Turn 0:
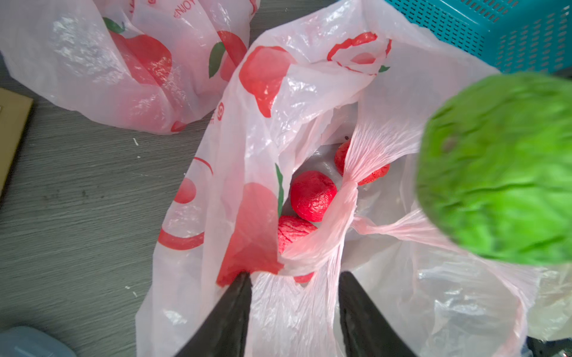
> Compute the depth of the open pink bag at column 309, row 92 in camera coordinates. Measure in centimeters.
In camera coordinates, the open pink bag at column 309, row 92 has a depth of 11.3cm.
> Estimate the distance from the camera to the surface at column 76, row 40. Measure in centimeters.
The camera is separated from the surface at column 76, row 40 by 14.0cm.
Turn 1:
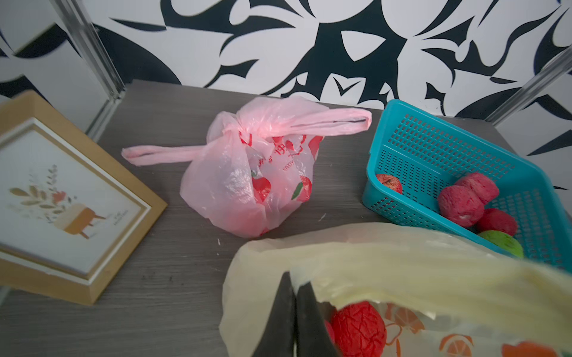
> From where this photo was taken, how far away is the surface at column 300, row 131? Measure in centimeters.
The image puts the surface at column 300, row 131 at a depth of 28.5cm.
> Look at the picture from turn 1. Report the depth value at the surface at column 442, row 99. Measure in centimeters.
The surface at column 442, row 99 sits 65.2cm from the camera.
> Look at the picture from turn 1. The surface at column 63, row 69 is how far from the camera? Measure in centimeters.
The surface at column 63, row 69 sits 37.8cm from the camera.
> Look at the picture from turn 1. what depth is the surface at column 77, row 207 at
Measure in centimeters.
Looking through the camera, the surface at column 77, row 207 is about 23.5cm away.
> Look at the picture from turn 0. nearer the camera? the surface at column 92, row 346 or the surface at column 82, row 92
Between the surface at column 92, row 346 and the surface at column 82, row 92, the one closer to the camera is the surface at column 82, row 92.
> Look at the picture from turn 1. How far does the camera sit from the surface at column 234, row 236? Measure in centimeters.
From the lens, the surface at column 234, row 236 is about 33.6cm away.
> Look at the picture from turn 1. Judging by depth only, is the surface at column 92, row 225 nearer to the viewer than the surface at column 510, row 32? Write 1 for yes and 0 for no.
1
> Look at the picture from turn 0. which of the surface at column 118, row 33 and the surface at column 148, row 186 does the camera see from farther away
Of the surface at column 118, row 33 and the surface at column 148, row 186, the one farther from the camera is the surface at column 148, row 186.
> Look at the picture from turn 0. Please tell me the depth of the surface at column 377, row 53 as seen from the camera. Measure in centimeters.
The surface at column 377, row 53 appears at a camera distance of 14.3cm.
